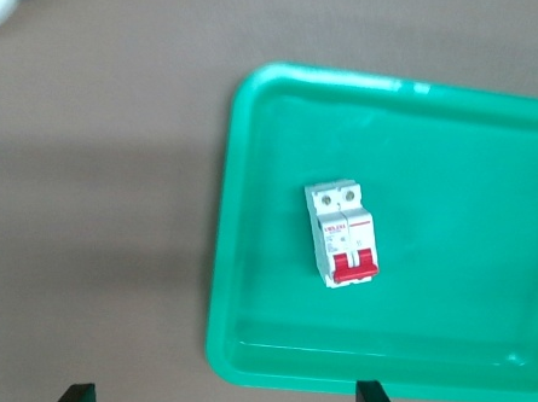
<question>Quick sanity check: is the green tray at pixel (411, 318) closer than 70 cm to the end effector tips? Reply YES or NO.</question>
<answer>YES</answer>
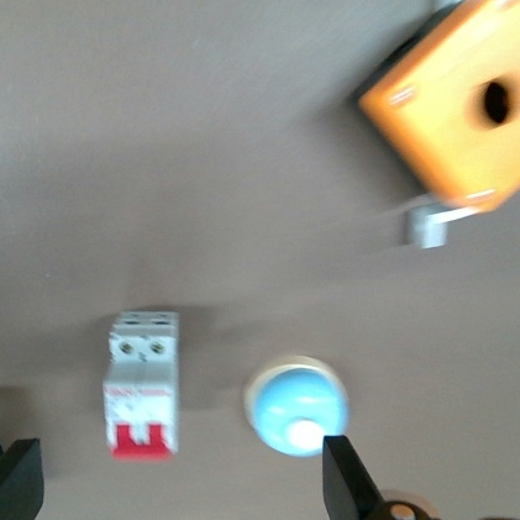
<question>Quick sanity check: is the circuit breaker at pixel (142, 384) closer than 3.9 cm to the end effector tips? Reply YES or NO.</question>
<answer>NO</answer>
